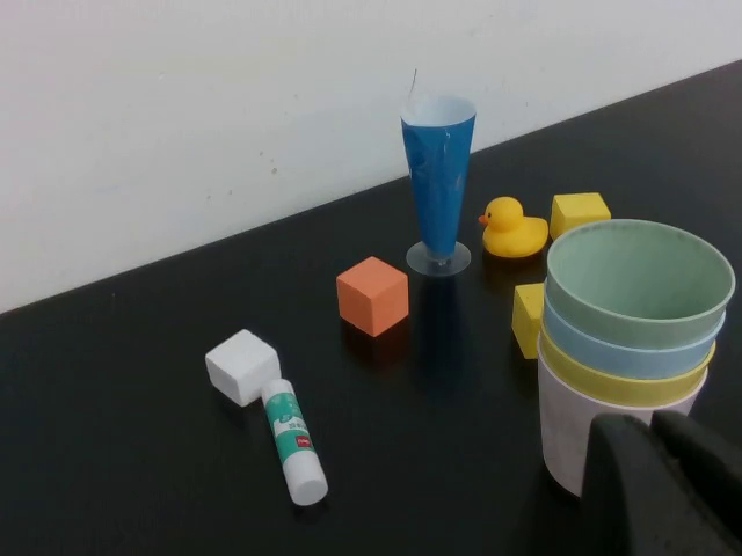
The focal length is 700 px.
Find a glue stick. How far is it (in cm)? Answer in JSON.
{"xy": [303, 472], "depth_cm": 38.7}
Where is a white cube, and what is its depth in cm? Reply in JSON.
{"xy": [244, 364], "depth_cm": 45.1}
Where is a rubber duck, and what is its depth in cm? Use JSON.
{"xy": [514, 236], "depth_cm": 57.0}
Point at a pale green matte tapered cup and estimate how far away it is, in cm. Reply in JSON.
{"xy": [634, 283], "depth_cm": 35.5}
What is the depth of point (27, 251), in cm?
55.5
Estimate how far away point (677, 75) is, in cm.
90.7
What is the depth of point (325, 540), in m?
0.371
